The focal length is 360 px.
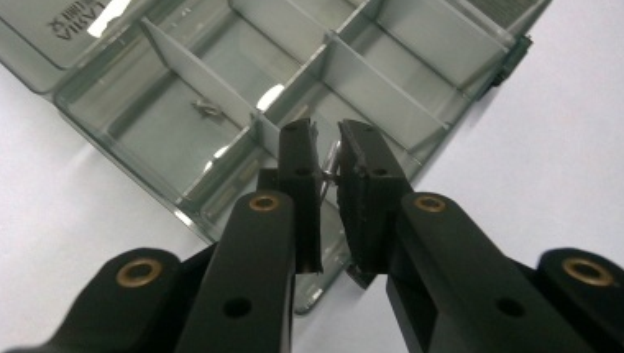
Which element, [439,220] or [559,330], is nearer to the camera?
[559,330]

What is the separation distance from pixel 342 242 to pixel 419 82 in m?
0.10

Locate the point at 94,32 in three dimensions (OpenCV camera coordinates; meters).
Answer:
(-0.101, -0.067, 0.163)

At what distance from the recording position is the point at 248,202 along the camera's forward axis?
0.08 meters

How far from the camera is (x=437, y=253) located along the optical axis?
0.211 feet

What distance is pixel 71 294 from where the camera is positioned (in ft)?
0.52

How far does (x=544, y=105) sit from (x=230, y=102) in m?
0.18

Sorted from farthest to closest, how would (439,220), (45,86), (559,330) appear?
1. (45,86)
2. (439,220)
3. (559,330)

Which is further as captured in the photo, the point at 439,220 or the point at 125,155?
the point at 125,155

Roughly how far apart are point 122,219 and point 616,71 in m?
0.29

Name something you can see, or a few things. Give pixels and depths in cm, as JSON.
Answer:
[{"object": "organizer box", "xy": [286, 92], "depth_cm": 15.6}]

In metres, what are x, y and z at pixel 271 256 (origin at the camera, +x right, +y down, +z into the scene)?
(-0.007, 0.014, 0.064)

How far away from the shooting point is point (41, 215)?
164mm

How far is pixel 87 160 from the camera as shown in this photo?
172 mm

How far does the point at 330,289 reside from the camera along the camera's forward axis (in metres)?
0.17

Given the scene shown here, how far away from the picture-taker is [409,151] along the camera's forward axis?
18.7cm

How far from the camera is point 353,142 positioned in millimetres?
99

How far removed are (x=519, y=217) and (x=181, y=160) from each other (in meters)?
0.18
